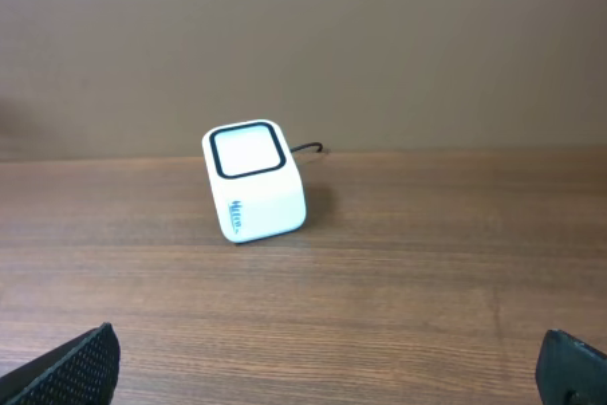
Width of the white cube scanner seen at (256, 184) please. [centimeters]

~8.5 cm

